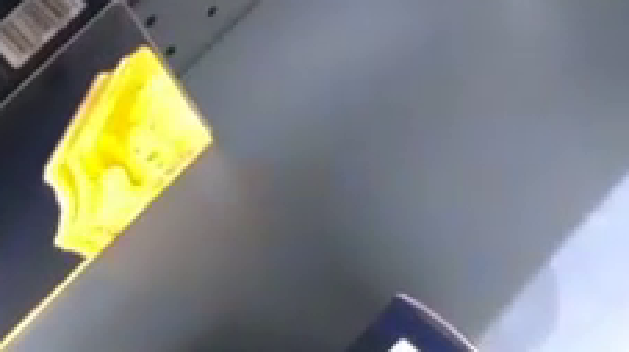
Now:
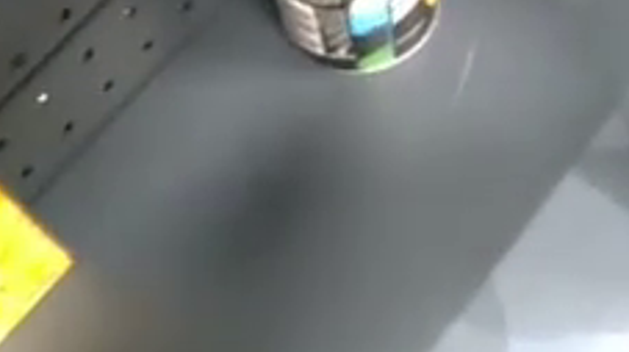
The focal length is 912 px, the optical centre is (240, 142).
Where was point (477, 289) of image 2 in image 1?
[619, 183]
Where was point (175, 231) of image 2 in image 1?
[314, 114]
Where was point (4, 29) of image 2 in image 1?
out of view
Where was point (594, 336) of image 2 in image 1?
out of view
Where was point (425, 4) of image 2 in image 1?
out of view
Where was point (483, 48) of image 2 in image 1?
out of view
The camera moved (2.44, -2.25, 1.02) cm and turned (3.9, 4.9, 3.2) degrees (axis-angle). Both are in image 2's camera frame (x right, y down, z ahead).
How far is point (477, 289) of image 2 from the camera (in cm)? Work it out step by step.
Match in image 1: (619, 183)
Lens distortion: small
Without the rotation = (619, 183) rotated by (-3.9, -4.9, -3.2) degrees = (535, 225)
Shift in y = 225 - 289 = -64 px
Pixels from centre = 225 - 142 = 83 px
Depth = (focal length × move down - pixels from centre × move ahead) / shift = (912 × (-2.25) - 83 × 1.02) / (-64) = (-2052 - 84.66) / (-64) = -2136.66 / (-64) = 33.4 cm
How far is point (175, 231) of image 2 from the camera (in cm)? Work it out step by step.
Match in image 1: (314, 114)
Lens distortion: small
Without the rotation = (314, 114) rotated by (-3.9, -4.9, -3.2) degrees = (236, 174)
Shift in x = 236 - 175 = 61 px
Pixels from centre = 236 - 240 = -4 px
Depth = (focal length × move right - pixels from centre × move ahead) / shift = (912 × 2.44 - (-4) × 1.02) / 61 = (2225.28 - (-4.08)) / 61 = 2229.36 / 61 = 36.5 cm
